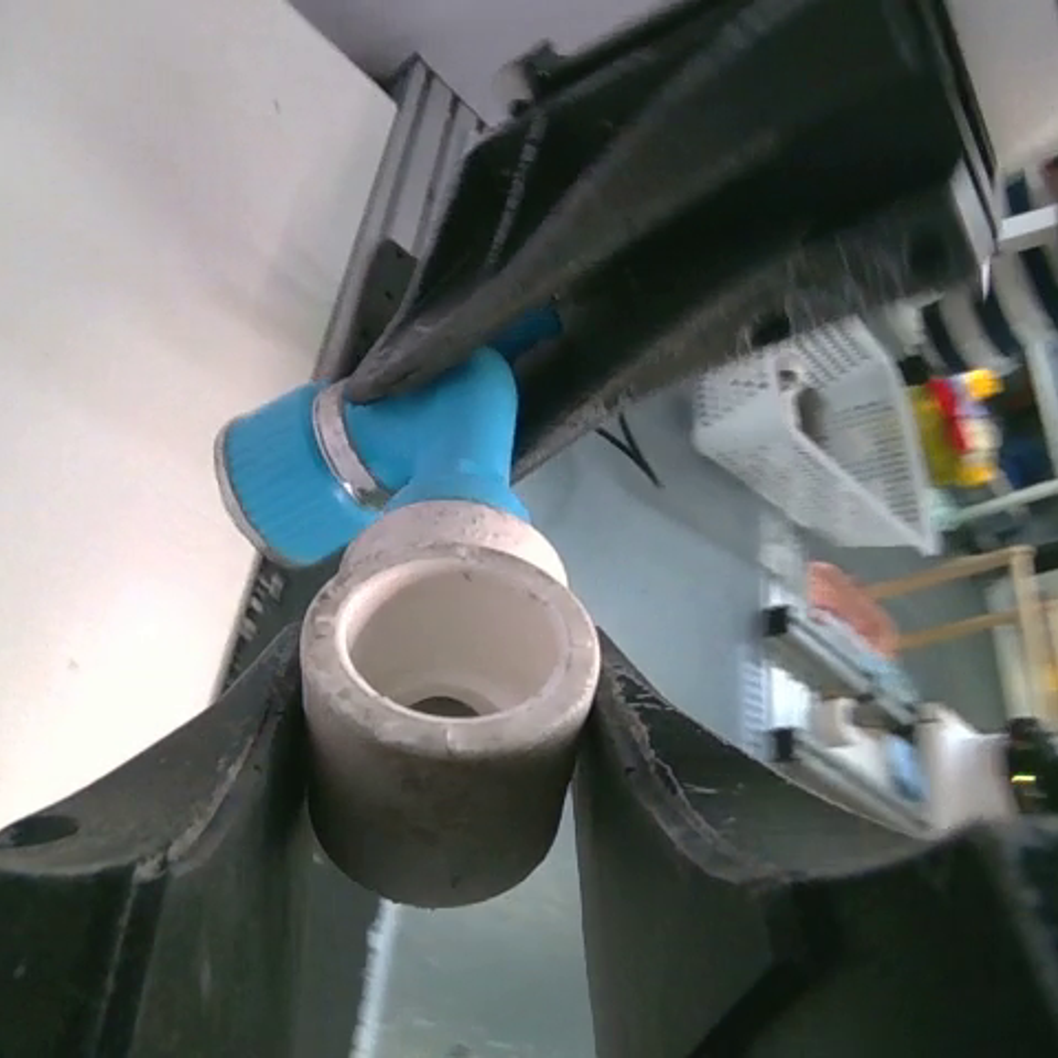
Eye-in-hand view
width (the white fitting at <450, 655>): 3.4 cm
the white fitting at <450, 655> major axis length: 5.6 cm
range to the white fitting at <450, 655>: 13.0 cm
the white plastic basket or the striped shirt farther away: The striped shirt
